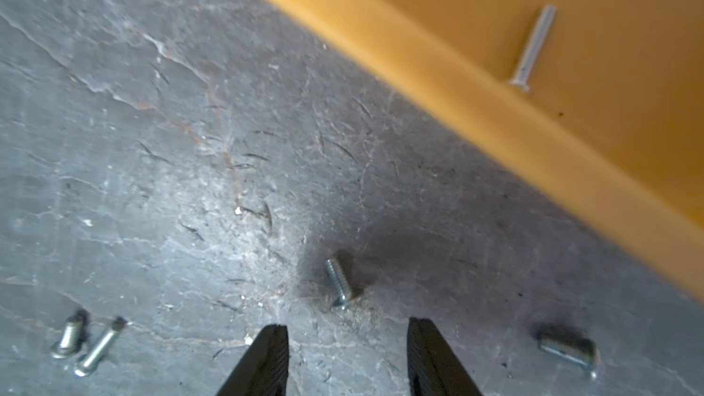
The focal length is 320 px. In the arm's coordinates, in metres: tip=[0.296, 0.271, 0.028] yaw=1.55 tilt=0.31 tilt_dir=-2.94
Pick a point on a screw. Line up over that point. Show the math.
Screw: at (349, 296)
Where the gripper would land: (353, 312)
Offset right in the image ≈ -0.001 m
Offset up in the image ≈ 0.007 m
Image right, in the arm's axes = (cos(yaw), sin(yaw)) = (cos(1.55), sin(1.55)) = (0.021, 1.000)
Image up, in the arm's axes = (-sin(yaw), cos(yaw)) = (-1.000, 0.021)
Move = offset right · image right + offset up · image up = -0.001 · (0.021, 1.000) + 0.007 · (-1.000, 0.021) = (-0.007, -0.001) m
Target = tip + move = (0.296, 0.271) + (-0.007, -0.001) = (0.289, 0.270) m
Distance to move = √((-0.007)² + (-0.001)²) = 0.007 m
Lined up before the move (within 0.02 m)? 0.007 < 0.02, so yes
